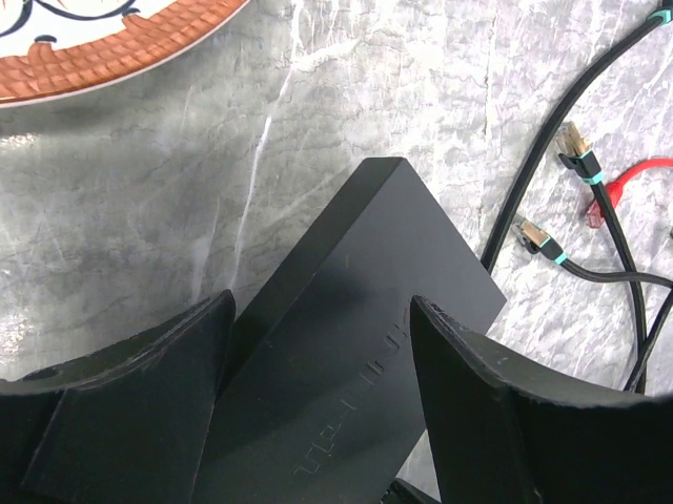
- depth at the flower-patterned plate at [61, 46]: 9.0 cm.
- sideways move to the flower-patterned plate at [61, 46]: Left 5.5 cm.
